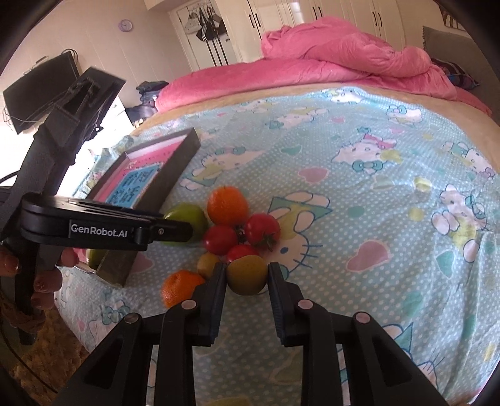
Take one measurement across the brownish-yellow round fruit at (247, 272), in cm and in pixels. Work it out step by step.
Actual size ≈ 2.4 cm
Opposite edges: (247, 255), (247, 295)
Size in pixels = 295 − 255 = 40 px
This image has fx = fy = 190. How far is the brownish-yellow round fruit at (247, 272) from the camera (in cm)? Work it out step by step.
Distance from the camera = focal length × actual size ÷ size in pixels = 190 × 2.4 ÷ 40 = 11.4 cm
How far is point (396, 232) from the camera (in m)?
0.13
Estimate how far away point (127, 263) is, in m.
0.19
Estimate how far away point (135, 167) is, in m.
0.36
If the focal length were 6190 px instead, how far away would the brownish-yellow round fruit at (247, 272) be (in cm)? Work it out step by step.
Distance from the camera = focal length × actual size ÷ size in pixels = 6190 × 2.4 ÷ 40 = 371.4 cm
